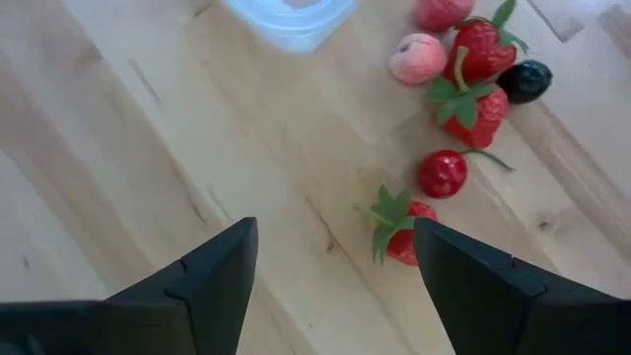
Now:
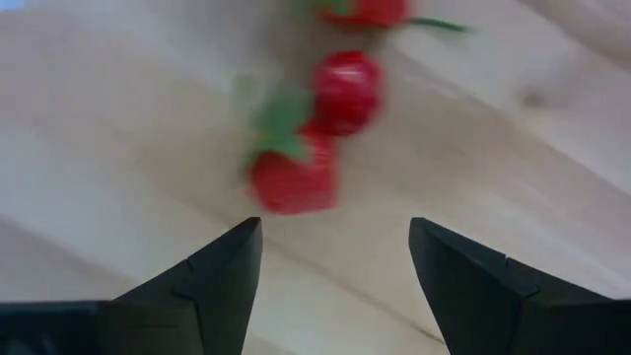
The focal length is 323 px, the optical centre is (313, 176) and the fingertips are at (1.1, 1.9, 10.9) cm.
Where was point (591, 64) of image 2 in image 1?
[580, 218]
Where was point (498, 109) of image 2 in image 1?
[523, 224]
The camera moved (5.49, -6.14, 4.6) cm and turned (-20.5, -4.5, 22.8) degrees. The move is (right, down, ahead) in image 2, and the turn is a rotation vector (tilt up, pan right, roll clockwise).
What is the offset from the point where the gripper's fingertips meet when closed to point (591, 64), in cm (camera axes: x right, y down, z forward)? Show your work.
Match in image 1: (580, 218)
Lens distortion: small
Without the rotation = (580, 218) rotated by (20.5, 4.5, -22.8) degrees = (621, -30)
Shift in y = -30 − 64 = -94 px
Pixels from centre = -30 − 176 = -206 px
Depth = (focal length × move down − pixels from centre × move ahead) / shift = (323 × (-6.14) − (-206) × 4.6) / (-94) = (-1983.22 − (-947.6)) / (-94) = -1035.62 / (-94) = 11.0 cm
Right of the camera ≈ 9.6 cm
Down from the camera ≈ -3.9 cm
From the fingertips = (right, down, depth) − fingertips = (9.6, -3.9, 11.0) − (1.1, 1.9, 10.9) = (8.5, -5.8, 0.1) cm
Would closing now pinch that exact spot? no
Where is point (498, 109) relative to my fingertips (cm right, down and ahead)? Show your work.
Match in image 1: (523, 224)
Lens distortion: small
Without the rotation = (523, 224) rotated by (20.5, 4.5, -22.8) degrees = (553, 7)
Shift in y = 7 − 109 = -102 px
Pixels from centre = 7 − 176 = -169 px
Depth = (focal length × move down − pixels from centre × move ahead) / shift = (323 × (-6.14) − (-169) × 4.6) / (-102) = (-1983.22 − (-777.4)) / (-102) = -1205.82 / (-102) = 11.8 cm
Right of the camera = (x − centre x) × depth / focal length = (498 − 313) × 11.8 / 323 = 6.8 cm
Down from the camera = (y − centre y) × depth / focal length = (109 − 176) × 11.8 / 323 = -2.4 cm
From the fingertips = (right, down, depth) − fingertips = (6.8, -2.4, 11.8) − (1.1, 1.9, 10.9) = (5.7, -4.3, 0.9) cm
Would closing now pinch that exact spot? no
